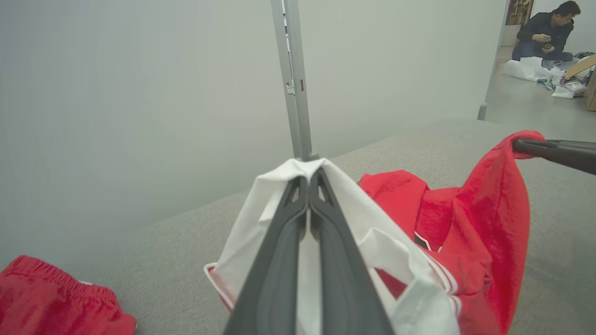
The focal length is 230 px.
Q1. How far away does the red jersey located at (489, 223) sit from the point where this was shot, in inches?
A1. I'd estimate 8.1in.

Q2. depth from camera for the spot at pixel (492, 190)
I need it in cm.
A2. I'd say 20.7cm.

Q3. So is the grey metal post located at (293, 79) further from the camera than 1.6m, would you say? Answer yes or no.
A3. no

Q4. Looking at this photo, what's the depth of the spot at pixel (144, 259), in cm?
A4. Estimated at 31.9cm.

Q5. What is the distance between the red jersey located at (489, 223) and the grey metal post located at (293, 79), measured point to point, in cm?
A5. roughly 60.7cm

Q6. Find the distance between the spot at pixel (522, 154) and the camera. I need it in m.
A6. Somewhere near 0.209m.

